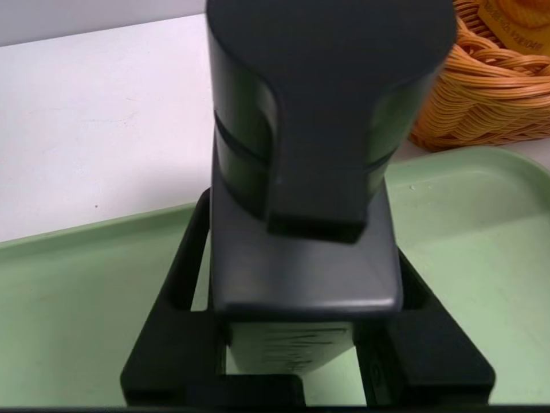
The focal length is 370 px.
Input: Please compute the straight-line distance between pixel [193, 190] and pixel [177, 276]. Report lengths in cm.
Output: 11.0 centimeters
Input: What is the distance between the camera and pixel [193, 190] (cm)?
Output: Approximately 19.5 centimeters.
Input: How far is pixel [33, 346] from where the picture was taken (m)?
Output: 0.151 meters.
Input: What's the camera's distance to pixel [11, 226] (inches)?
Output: It's 7.1 inches away.
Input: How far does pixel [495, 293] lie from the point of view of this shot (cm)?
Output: It's 17.2 centimeters away.
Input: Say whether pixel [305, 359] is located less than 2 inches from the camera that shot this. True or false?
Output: false
